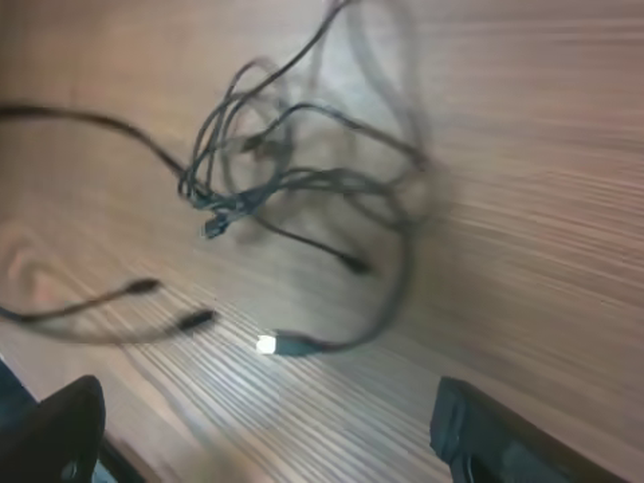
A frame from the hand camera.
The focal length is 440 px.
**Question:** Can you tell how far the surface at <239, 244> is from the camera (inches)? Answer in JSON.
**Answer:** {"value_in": 14.0}

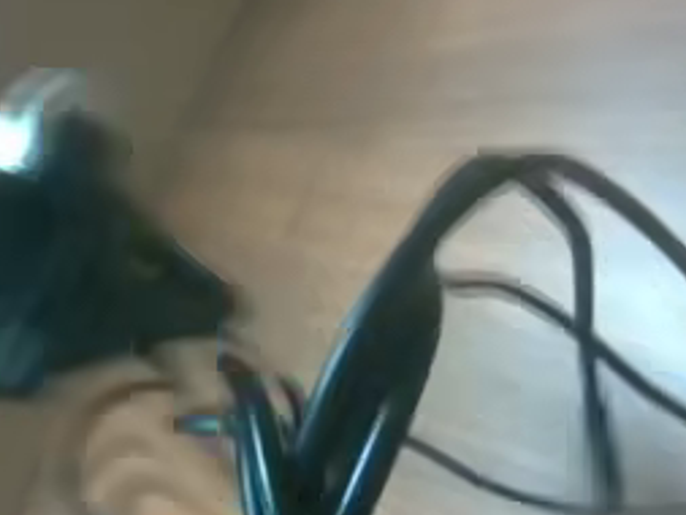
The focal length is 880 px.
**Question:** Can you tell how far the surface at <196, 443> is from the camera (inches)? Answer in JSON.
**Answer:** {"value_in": 26.8}

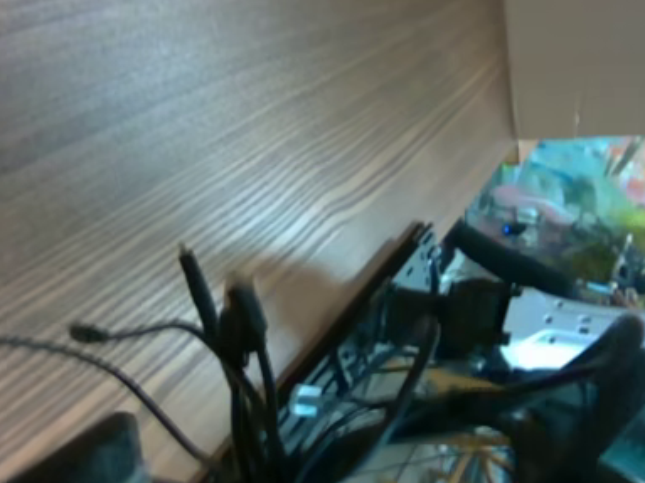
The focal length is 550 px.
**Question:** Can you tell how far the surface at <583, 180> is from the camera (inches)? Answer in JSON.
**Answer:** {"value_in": 94.5}

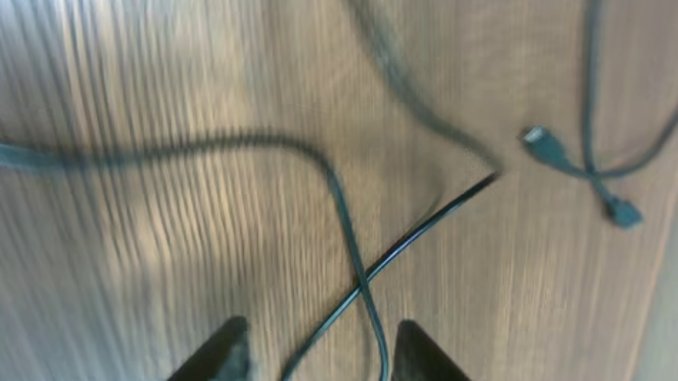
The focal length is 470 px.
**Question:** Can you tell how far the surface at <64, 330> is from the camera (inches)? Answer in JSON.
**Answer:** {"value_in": 5.1}

